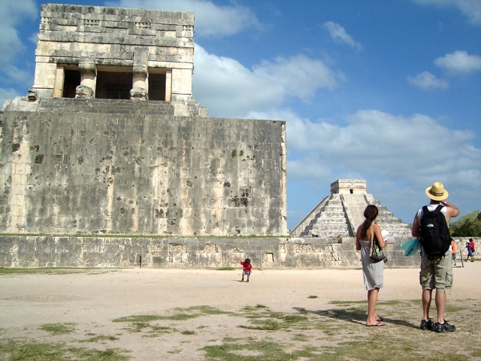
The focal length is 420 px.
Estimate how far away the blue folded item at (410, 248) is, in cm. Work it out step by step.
Opposite edges: (401, 248), (419, 240)
True size ≈ 25.3 cm
Size in the image = √((419 - 401)² + (248 - 240)²) = 20 px
Depth = focal length × true size / size in the image = 420 × 25.3 / 20 = 531.3 cm
